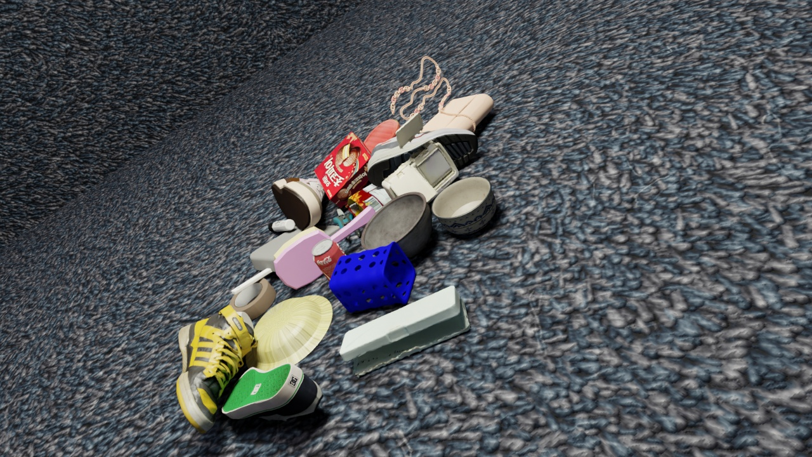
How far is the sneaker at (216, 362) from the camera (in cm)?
96.7
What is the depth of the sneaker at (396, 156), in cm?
123.8
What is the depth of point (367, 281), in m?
0.955
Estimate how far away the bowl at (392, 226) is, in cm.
106.9
